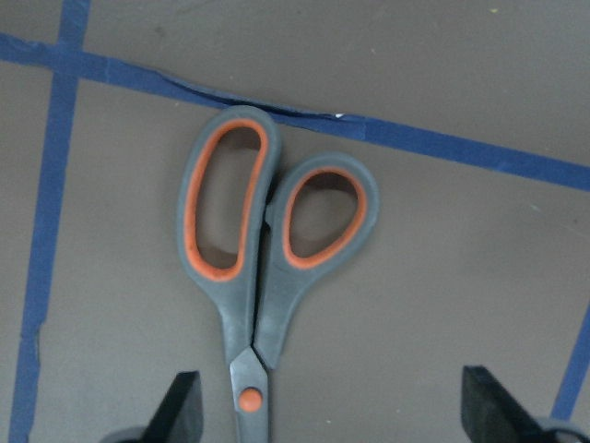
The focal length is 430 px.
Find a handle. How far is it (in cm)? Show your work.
Pixel: (230, 286)
Endpoints: (177, 225), (258, 238)
Apparent size = sqrt((258 - 177)^2 + (238 - 225)^2) = 82 px
Physical size: about 3.3 cm
Depth = focal length * physical size / apparent size = 430 * 3.3 / 82 = 17.3 cm
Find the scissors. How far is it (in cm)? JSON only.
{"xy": [253, 341], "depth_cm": 18.1}
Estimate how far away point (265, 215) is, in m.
0.172
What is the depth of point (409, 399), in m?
0.193
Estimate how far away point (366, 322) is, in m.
0.187
